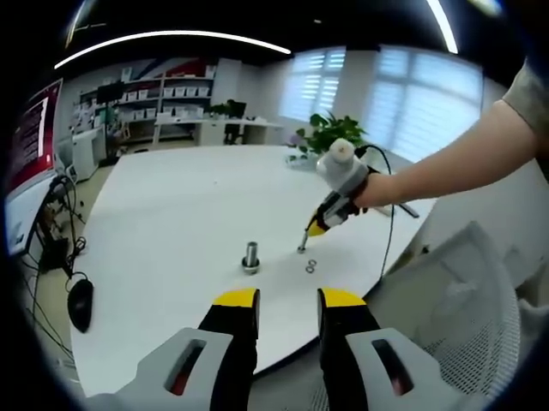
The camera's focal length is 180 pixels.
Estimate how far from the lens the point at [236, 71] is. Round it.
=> 159 inches
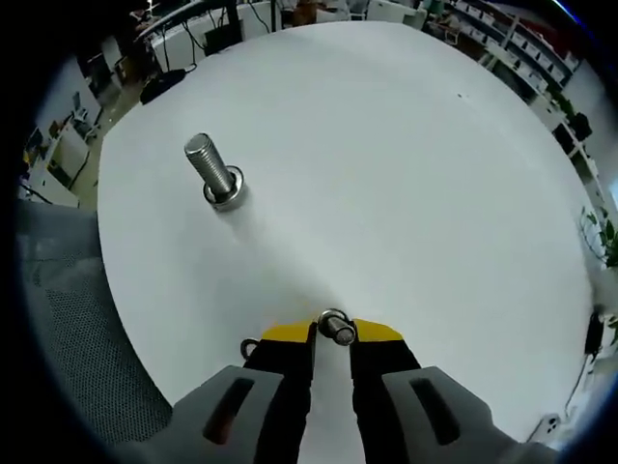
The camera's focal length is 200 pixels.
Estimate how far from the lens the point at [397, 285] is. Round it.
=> 6 inches
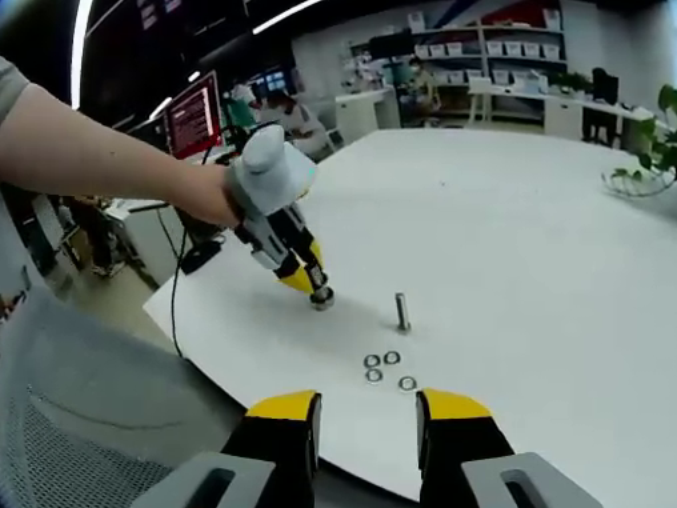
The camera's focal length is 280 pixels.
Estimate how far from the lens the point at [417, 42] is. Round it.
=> 165 inches
